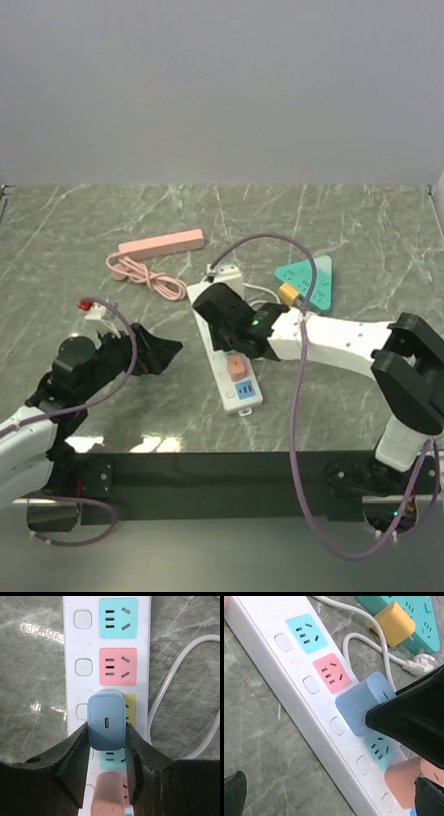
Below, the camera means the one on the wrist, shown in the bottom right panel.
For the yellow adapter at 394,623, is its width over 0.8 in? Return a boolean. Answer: True
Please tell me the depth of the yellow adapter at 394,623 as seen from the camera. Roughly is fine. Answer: 37 cm.
